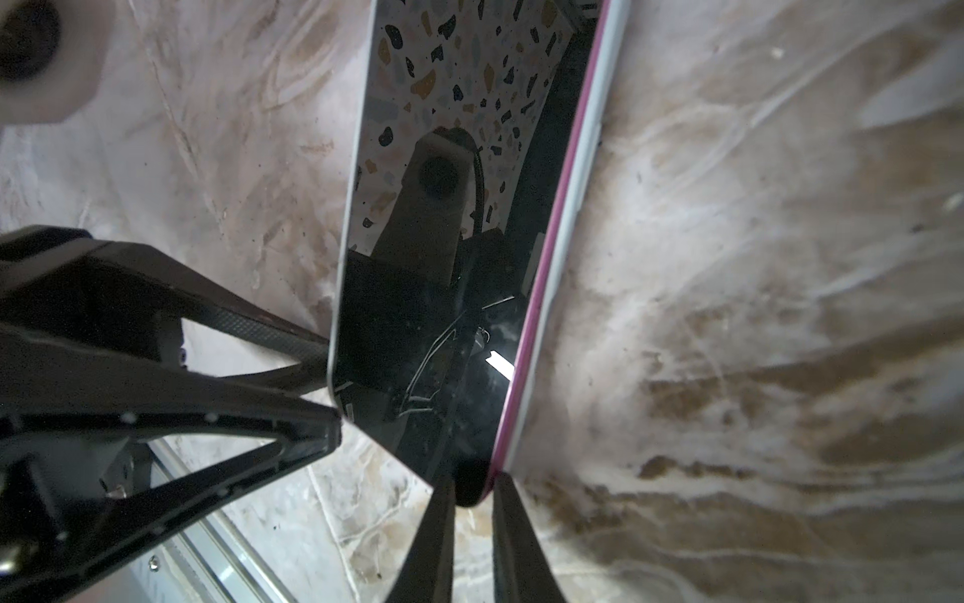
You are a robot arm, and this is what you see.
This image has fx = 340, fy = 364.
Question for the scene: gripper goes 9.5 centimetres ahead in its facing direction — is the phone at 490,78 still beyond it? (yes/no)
No.
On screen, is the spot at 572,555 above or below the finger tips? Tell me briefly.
The spot at 572,555 appears below the finger tips in the photo.
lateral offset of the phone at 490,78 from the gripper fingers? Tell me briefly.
Just about 0.5 centimetres to the right.
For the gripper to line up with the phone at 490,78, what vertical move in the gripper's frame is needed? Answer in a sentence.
Move 9.6 centimetres up.
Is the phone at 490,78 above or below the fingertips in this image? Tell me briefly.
The phone at 490,78 appears above the fingertips in the image.
